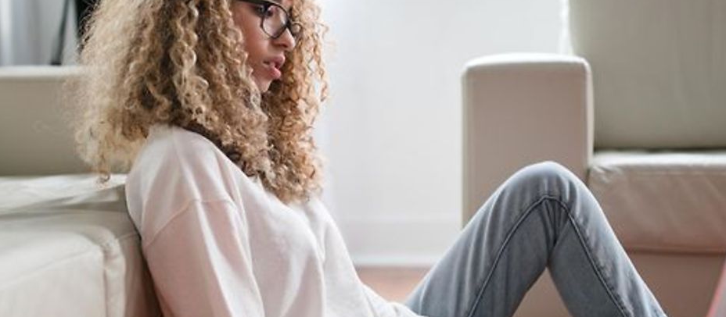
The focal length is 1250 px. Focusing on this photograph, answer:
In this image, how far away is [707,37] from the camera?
2711mm

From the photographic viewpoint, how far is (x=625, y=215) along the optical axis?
6.99ft

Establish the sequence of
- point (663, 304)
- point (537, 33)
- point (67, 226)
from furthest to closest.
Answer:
point (537, 33) → point (663, 304) → point (67, 226)

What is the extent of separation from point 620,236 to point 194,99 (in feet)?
3.40

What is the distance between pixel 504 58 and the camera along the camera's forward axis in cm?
229

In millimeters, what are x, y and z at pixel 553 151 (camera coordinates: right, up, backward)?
(335, 12, -2206)

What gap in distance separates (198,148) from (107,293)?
0.19 meters

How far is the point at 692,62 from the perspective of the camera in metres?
2.70

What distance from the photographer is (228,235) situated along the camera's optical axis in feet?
4.01

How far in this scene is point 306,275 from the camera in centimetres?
133

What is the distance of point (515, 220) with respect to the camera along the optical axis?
1.56 metres

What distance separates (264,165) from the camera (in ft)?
4.52

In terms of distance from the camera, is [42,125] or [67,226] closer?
[67,226]

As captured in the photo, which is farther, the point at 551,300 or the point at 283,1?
the point at 551,300

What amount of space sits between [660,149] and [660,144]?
23 mm

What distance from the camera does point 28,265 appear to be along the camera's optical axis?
116 centimetres

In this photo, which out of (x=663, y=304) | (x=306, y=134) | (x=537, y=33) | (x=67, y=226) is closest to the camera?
(x=67, y=226)

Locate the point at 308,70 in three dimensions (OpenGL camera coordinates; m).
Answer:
(-0.07, 0.11, -1.61)

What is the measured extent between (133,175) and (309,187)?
219 millimetres

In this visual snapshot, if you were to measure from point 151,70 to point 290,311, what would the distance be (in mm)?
313

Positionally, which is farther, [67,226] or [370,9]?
[370,9]

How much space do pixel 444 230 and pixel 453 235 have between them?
0.03 meters

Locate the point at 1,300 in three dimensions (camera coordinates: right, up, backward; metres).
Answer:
(-0.31, -0.12, -1.07)
